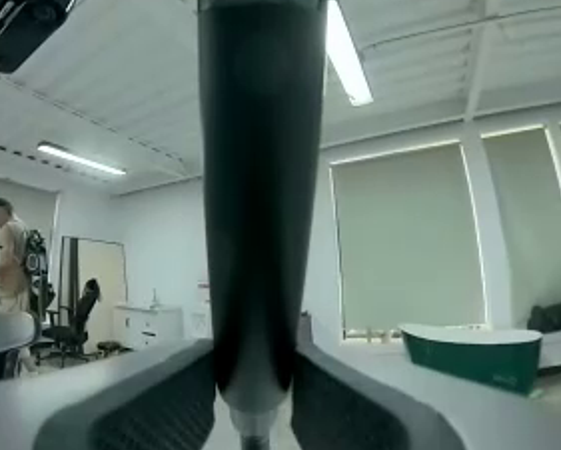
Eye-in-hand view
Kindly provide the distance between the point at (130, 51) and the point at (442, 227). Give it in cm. My estimate is 357 centimeters.
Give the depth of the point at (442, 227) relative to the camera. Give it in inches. Close to 127 inches.
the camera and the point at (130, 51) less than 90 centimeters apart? Nope
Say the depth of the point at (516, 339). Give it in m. Maybe 2.23 meters.
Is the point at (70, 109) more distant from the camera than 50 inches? Yep
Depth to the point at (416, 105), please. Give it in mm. 3134 millimeters, roughly.
